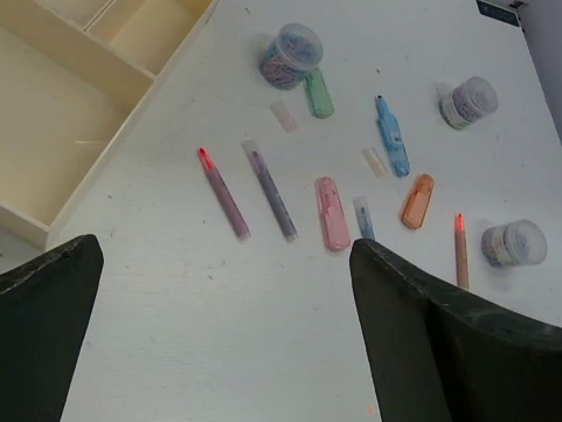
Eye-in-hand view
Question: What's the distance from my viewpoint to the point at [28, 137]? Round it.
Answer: Roughly 39 cm

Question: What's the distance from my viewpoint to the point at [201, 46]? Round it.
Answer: Roughly 52 cm

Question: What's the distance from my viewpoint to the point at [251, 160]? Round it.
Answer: Roughly 51 cm

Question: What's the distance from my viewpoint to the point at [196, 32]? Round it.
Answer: Roughly 48 cm

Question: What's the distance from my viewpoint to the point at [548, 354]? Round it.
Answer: Roughly 6 cm

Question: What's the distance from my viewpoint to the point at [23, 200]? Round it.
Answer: Roughly 38 cm

